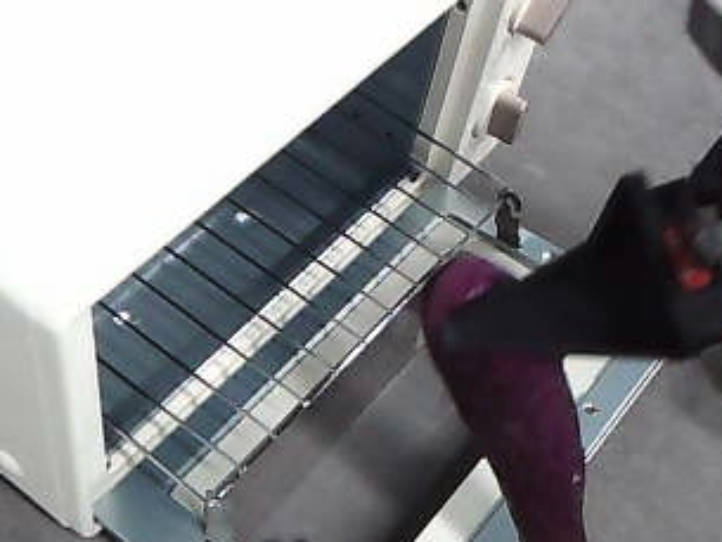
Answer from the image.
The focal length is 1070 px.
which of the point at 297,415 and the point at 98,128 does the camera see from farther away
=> The point at 297,415
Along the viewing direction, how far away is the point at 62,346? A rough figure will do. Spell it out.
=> Three hundred fifty-nine millimetres
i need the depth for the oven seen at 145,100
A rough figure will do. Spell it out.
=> Four hundred nine millimetres
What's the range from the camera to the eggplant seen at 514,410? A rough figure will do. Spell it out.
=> Three hundred ninety-seven millimetres
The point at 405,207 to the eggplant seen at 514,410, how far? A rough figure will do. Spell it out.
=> Two hundred thirty-seven millimetres
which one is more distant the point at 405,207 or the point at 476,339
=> The point at 405,207
